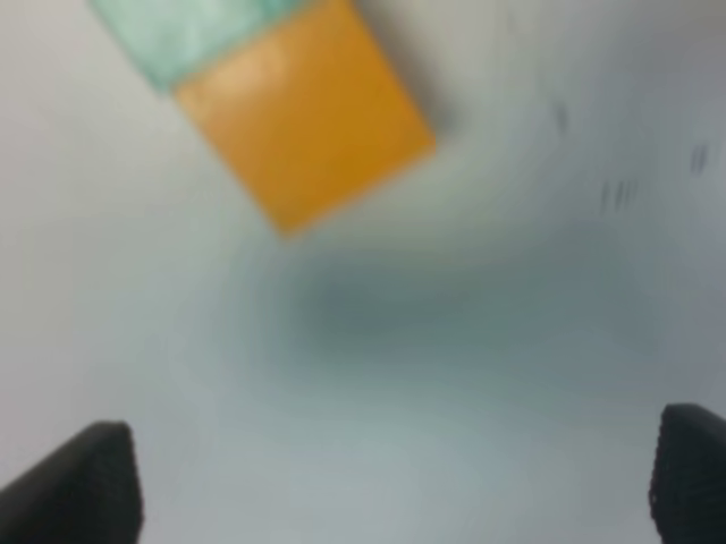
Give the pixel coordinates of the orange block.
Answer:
(302, 125)

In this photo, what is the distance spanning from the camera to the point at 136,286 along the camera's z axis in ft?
0.676

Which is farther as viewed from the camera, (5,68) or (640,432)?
(640,432)

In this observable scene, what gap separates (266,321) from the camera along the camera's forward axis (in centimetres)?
21.1

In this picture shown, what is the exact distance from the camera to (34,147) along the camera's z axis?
0.191 meters

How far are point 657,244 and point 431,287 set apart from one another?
0.221ft

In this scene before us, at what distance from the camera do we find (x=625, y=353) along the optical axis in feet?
0.713

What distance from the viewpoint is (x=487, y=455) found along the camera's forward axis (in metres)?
0.229

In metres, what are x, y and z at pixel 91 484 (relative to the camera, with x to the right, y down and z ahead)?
(-0.040, 0.031, 0.101)

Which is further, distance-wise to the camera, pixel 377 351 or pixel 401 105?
pixel 377 351

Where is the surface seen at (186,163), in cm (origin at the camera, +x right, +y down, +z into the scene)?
(-5.0, -3.1, 19.4)

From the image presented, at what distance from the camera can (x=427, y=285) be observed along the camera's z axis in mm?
208

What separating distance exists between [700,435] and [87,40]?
169 mm

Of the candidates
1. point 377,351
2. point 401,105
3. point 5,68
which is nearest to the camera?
point 401,105

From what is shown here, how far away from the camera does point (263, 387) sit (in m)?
0.218

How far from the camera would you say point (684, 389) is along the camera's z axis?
8.74 inches

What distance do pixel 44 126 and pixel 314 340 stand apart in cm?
9.7

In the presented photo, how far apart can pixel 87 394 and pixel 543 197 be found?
0.152m
